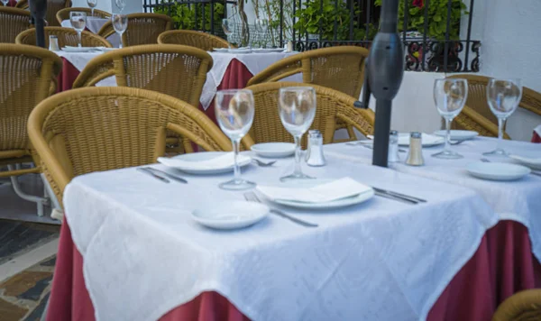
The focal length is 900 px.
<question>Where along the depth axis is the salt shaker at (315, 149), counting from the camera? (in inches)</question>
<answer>72.8 in.</answer>
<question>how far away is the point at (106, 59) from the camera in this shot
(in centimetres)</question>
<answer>300.4 cm.</answer>
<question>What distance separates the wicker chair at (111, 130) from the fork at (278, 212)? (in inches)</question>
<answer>35.6 in.</answer>
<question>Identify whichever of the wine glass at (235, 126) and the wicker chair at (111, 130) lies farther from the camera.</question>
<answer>The wicker chair.</answer>
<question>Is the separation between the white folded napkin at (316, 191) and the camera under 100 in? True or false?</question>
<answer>True.</answer>
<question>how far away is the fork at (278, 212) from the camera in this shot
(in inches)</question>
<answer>59.8 in.</answer>
